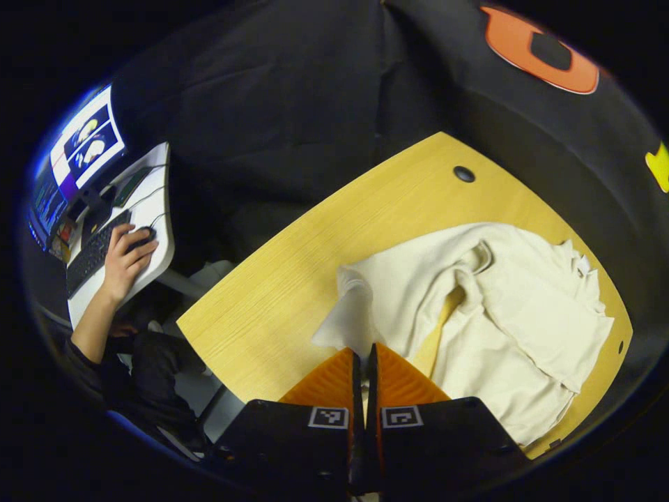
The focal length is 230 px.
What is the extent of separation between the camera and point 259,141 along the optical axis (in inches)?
24.09

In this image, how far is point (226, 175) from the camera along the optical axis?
71.8cm

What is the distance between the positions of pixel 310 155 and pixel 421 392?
787mm

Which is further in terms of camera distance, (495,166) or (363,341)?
(495,166)

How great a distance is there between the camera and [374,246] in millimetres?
313

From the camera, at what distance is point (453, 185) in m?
0.36

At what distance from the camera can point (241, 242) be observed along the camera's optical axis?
3.474 ft

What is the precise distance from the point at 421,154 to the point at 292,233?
33.2 centimetres

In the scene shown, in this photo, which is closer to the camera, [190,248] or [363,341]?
[363,341]

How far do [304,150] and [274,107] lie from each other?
0.22 metres

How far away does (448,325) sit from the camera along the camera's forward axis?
0.800 ft

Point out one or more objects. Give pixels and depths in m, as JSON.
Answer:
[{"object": "garment", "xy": [480, 307], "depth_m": 0.243}]

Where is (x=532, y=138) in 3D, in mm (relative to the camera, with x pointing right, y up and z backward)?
(407, 286, -271)

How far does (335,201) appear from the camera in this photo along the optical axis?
1.167ft

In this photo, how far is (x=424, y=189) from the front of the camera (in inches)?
14.22

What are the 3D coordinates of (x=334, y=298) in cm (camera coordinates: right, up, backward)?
(-0.1, -6.9, -28.1)

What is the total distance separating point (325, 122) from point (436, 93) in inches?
13.52

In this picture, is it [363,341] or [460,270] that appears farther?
[460,270]
